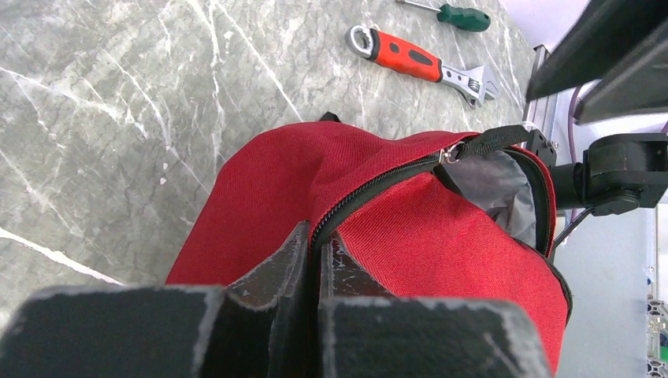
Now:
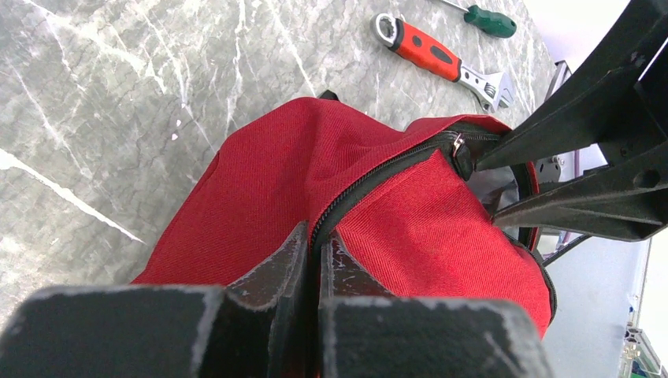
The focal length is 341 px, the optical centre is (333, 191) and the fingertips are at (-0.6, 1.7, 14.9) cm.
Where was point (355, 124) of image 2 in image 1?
[351, 139]
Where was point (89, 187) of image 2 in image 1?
[81, 245]
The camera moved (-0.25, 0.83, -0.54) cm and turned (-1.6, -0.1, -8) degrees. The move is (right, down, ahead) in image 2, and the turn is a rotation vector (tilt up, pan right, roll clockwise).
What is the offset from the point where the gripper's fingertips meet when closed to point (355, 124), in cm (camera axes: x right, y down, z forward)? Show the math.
Same point in image 1: (351, 139)
Lens distortion: small
With the camera's turn undone = (351, 139) rotated by (1.6, 0.1, 8) degrees = (359, 132)
Disparity in y = 132 − 124 = 8 px, too small to triangulate
Depth by eye ≈ 20.7 cm
Right of the camera = (x − centre x) × depth ÷ focal length = (355 − 333) × 20.7 ÷ 341 = 1.3 cm
Down from the camera = (y − centre y) × depth ÷ focal length = (124 − 191) × 20.7 ÷ 341 = -4.1 cm
From the fingertips = (right, down, depth) − fingertips = (1.3, -4.1, 20.7) − (-0.6, 1.7, 14.9) = (1.9, -5.8, 5.8) cm
Between the fingers? no
